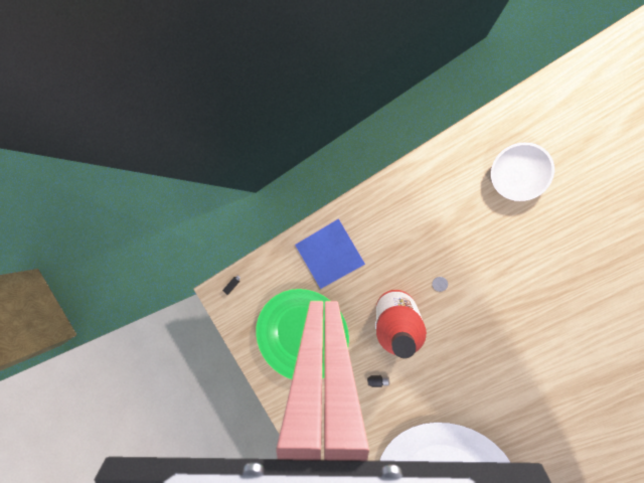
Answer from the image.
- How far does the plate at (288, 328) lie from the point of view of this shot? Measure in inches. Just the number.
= 22.5
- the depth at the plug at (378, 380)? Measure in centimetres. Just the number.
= 53.5
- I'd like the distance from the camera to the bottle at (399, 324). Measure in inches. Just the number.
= 16.0
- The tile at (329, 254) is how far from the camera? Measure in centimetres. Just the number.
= 54.6
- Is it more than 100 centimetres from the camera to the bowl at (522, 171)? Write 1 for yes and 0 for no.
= 0
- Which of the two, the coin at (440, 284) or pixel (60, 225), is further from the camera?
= pixel (60, 225)
